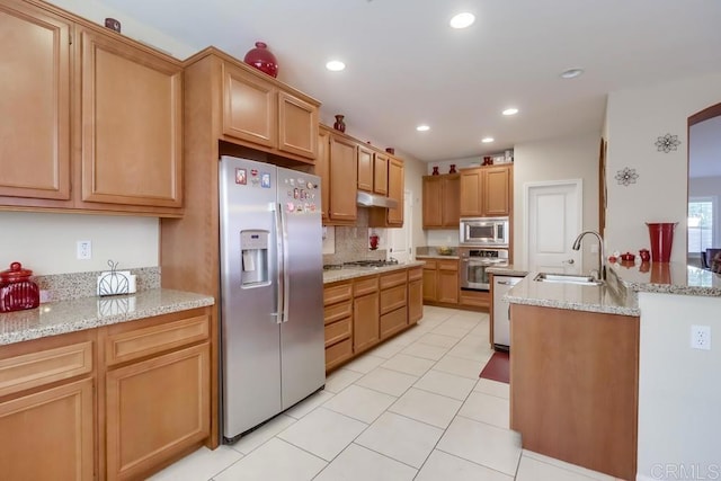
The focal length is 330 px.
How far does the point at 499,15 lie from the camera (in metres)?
2.11

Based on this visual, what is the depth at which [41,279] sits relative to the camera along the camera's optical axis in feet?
5.93

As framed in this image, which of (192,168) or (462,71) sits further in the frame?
(462,71)

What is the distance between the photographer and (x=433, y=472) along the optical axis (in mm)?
1807

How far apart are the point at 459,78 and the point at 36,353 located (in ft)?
10.9

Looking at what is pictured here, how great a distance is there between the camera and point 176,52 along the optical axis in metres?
2.39

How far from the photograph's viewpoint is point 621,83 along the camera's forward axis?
3107mm

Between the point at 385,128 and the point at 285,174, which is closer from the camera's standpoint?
the point at 285,174

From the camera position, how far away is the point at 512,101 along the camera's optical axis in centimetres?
352

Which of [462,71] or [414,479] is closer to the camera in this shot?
[414,479]

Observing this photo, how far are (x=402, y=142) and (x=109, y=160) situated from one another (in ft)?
13.1

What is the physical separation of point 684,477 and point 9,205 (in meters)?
3.44

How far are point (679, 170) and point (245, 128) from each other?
382 cm

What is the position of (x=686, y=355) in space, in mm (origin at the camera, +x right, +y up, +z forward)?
(1560, -549, 1590)

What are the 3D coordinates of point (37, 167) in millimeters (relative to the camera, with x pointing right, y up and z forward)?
(-1535, 348, 1581)

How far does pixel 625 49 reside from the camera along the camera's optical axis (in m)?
2.51

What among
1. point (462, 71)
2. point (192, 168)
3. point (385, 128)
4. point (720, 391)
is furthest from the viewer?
point (385, 128)

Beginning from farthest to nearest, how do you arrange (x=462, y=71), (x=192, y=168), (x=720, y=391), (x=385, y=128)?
(x=385, y=128)
(x=462, y=71)
(x=192, y=168)
(x=720, y=391)

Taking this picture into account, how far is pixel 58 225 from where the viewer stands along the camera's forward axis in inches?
74.0

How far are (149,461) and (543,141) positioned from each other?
5648mm

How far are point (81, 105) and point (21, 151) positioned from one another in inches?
14.0

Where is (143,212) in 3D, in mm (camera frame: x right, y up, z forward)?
(-1290, 168, 1978)

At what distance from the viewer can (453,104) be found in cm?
357
